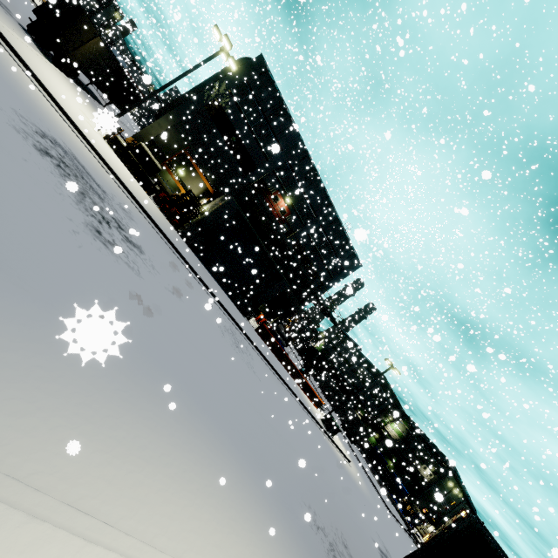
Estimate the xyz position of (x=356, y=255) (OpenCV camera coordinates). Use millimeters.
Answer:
(9844, -2948, 35594)

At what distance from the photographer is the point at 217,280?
23328 mm

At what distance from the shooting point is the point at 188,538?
4.38 meters

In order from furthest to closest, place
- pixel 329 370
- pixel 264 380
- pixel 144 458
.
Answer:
pixel 329 370 → pixel 264 380 → pixel 144 458

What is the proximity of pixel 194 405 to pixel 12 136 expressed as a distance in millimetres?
8737

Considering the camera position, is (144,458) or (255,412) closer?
(144,458)

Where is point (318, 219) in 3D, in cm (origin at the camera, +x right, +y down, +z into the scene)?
(459, -690, 3225)

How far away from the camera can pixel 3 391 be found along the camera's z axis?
3.30 metres

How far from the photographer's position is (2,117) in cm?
770

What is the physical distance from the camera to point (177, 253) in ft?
55.6

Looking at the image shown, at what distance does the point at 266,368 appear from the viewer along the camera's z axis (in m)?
20.2

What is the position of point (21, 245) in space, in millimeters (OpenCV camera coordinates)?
(-4758, -620, 5152)

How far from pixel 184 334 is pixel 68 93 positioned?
57.1 feet

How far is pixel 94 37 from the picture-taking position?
19078 millimetres

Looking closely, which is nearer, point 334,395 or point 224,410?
point 224,410

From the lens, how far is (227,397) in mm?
9664

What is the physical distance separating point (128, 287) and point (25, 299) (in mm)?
3676

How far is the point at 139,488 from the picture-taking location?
13.6ft

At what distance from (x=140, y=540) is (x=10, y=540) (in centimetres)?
179

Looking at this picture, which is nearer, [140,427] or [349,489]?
[140,427]

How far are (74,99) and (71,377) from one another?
800 inches

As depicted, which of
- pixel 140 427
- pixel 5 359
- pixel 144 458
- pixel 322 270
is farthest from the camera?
pixel 322 270

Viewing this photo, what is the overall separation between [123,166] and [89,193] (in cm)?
927
